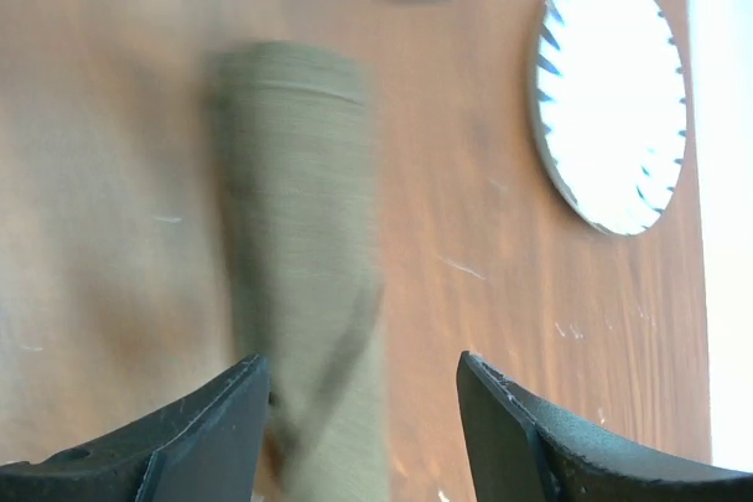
[request] pointing line of jaws within 2 inches of the cloth seen at (291, 110)
Answer yes or no.
[reply] Yes.
[request] If I'm looking through this camera, how far away is the cloth seen at (291, 110) in inches? Roughly is fine.
[reply] 8 inches.
